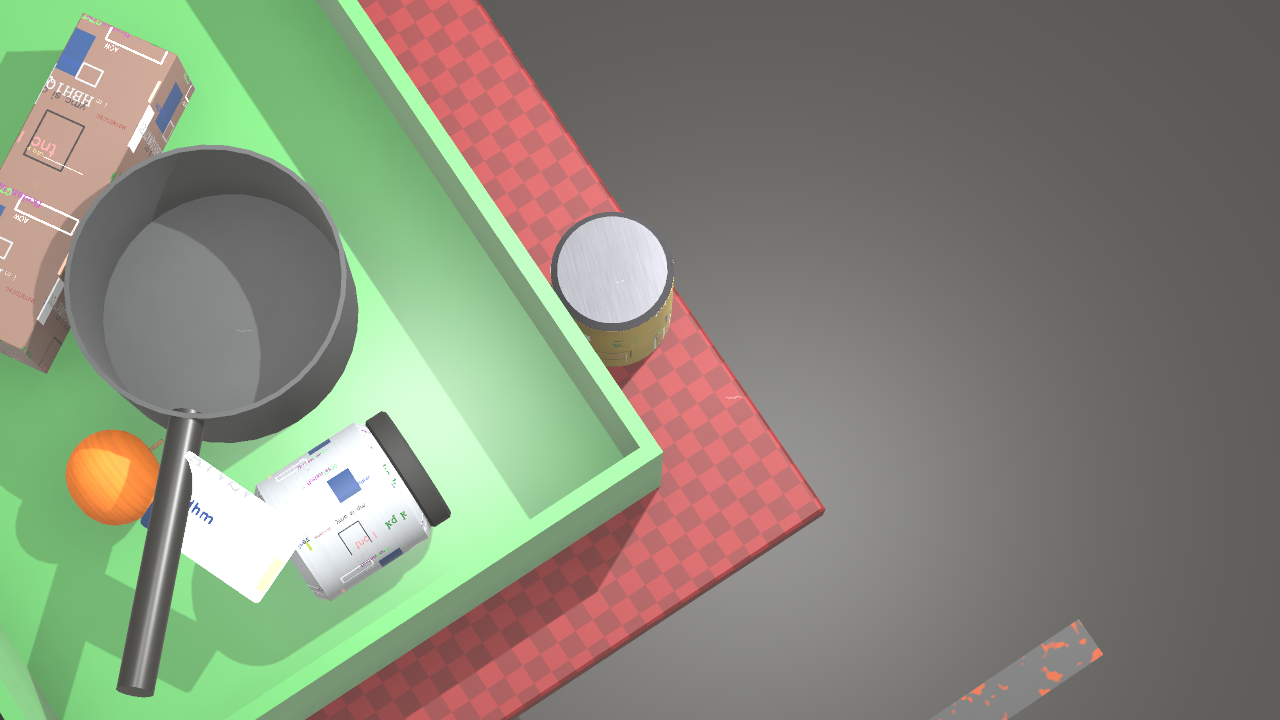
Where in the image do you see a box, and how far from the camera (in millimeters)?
(69, 164), 1603 millimeters

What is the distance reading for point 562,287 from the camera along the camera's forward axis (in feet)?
5.085

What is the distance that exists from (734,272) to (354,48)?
2.527 ft

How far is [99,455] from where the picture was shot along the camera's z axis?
1.577 meters

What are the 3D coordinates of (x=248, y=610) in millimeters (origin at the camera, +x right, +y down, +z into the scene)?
(-244, 156, 1616)

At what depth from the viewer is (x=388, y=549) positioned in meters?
1.564

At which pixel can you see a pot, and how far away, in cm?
[206,327], 165.0 cm

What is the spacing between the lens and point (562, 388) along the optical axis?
1.646 metres

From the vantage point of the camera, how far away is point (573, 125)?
239.8 centimetres

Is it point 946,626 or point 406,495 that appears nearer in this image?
point 406,495

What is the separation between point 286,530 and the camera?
1.538m

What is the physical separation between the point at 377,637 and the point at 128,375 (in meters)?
0.272

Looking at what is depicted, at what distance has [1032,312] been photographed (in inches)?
93.01

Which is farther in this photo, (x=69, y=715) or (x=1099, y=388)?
(x=1099, y=388)

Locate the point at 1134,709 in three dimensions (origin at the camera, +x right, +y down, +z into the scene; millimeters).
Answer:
(436, 308, 2287)

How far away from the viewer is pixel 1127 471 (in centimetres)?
233.2

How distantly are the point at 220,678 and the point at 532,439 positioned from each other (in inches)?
9.59

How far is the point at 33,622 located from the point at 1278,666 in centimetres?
116.7
